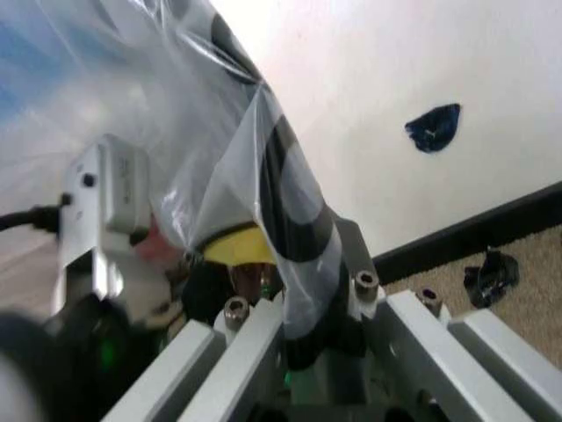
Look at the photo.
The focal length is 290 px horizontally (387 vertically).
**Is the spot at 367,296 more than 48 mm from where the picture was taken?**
yes

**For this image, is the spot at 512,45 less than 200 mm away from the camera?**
no

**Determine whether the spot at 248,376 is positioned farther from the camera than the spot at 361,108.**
no

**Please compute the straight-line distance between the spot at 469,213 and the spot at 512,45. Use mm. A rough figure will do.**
177

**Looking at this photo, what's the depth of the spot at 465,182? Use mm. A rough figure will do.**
407

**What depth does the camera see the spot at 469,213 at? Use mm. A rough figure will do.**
426

